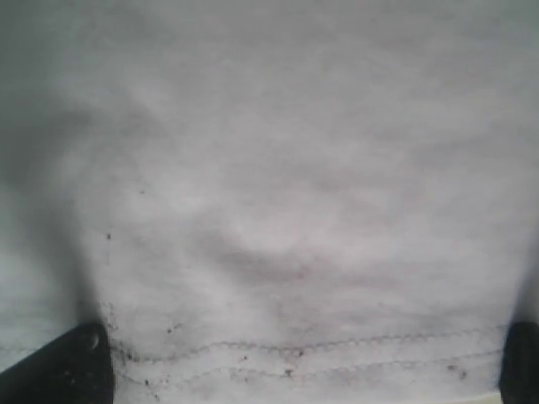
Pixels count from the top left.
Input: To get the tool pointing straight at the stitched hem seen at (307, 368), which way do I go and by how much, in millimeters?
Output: 1 left and 3 down
